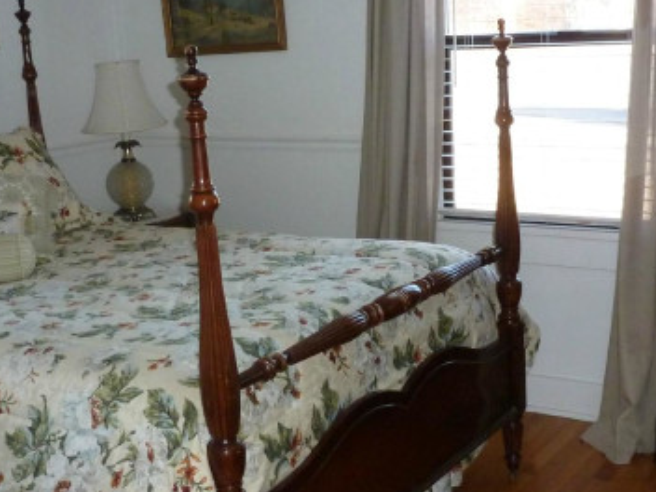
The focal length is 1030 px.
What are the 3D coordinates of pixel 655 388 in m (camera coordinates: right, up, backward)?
(1.14, -0.50, -3.56)

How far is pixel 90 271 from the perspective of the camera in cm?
329

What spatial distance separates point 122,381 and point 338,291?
723mm

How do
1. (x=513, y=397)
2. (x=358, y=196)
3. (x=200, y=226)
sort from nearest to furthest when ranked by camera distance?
(x=200, y=226)
(x=513, y=397)
(x=358, y=196)

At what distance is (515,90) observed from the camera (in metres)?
3.91

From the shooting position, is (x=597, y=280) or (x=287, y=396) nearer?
(x=287, y=396)

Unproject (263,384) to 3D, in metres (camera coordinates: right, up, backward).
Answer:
(-0.14, -0.31, -2.31)

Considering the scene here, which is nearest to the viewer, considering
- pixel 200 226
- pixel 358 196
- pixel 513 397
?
pixel 200 226

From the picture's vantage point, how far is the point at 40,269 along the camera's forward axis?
3.36 meters

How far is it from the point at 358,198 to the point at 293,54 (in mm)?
698

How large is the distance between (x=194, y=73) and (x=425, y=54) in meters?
1.95

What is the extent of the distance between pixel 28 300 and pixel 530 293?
1.95 metres

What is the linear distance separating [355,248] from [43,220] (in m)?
1.11

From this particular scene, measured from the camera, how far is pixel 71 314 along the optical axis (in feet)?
9.13

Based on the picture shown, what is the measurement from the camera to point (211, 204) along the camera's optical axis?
2059 millimetres

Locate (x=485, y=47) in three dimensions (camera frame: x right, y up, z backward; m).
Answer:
(0.61, 0.76, -3.94)

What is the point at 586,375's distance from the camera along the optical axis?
3.93 metres

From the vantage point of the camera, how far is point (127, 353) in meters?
2.40

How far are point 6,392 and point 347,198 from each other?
221cm

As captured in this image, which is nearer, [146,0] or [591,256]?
[591,256]

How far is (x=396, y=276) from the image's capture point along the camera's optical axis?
9.75 ft

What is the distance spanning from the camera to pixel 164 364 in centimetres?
232

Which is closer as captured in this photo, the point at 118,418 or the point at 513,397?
the point at 118,418
